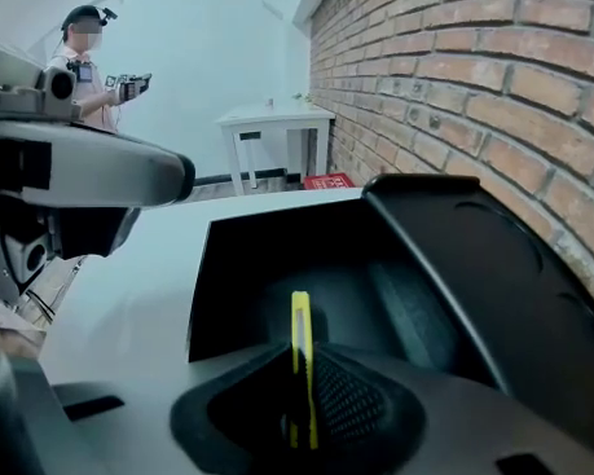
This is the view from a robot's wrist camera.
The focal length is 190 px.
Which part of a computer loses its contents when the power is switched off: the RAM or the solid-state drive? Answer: The RAM
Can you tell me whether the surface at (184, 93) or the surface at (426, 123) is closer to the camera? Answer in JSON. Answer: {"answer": "surface at (426, 123)"}
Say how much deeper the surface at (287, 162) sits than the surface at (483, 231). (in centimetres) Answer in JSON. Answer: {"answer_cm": 173.2}
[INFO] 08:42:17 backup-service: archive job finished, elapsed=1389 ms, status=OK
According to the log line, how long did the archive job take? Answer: 1389 ms
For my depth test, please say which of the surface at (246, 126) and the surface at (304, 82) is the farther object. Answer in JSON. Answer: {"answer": "surface at (304, 82)"}
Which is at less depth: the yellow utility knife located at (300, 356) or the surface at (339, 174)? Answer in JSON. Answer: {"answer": "yellow utility knife located at (300, 356)"}
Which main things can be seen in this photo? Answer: A gripper with a thin yellow object, an open black container, white tables, a brick wall, a red object on the floor and a person in a cap.
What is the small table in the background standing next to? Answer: A brick wall
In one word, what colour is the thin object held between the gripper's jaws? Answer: Yellow
